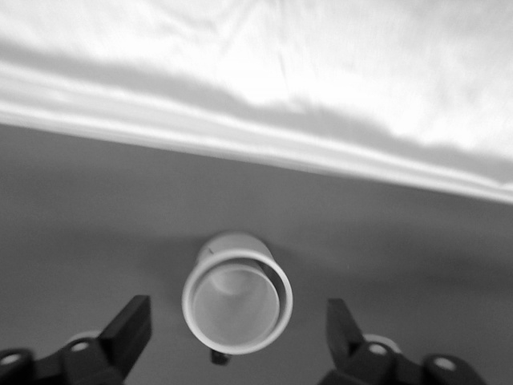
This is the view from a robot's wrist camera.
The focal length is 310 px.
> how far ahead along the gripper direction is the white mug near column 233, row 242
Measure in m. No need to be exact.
Approx. 0.13 meters.
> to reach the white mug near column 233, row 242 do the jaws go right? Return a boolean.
False
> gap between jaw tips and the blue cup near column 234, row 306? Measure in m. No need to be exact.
Approx. 0.15 meters.
